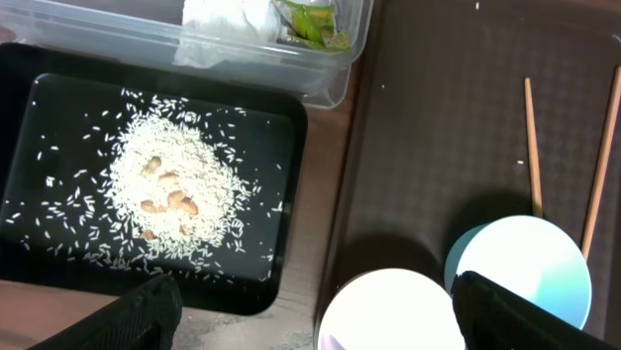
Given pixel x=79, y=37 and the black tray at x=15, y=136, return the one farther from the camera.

The black tray at x=15, y=136 sits farther back.

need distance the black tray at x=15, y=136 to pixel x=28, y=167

Roughly 3.0 cm in a straight line.

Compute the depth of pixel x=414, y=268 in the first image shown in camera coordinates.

It's 30.7 cm away.

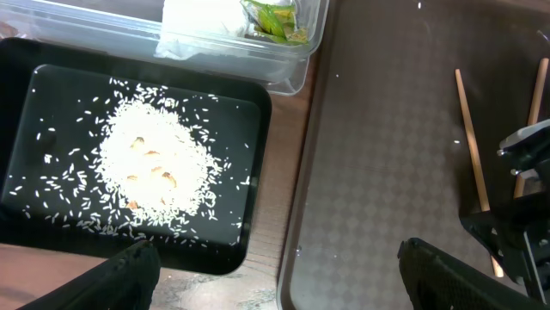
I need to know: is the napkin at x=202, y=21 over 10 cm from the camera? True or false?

true

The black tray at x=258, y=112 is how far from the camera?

I'd say 31.2 cm.

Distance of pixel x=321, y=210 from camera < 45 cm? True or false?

true

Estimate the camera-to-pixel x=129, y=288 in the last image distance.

About 8.1 cm.

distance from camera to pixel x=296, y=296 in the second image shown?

Maybe 29.9 cm.

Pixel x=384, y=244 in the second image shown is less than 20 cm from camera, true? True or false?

false

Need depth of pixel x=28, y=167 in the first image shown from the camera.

29.7 cm, roughly.

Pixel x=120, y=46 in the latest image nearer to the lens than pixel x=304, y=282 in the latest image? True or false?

true

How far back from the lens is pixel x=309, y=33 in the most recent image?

That's 21.6 cm.

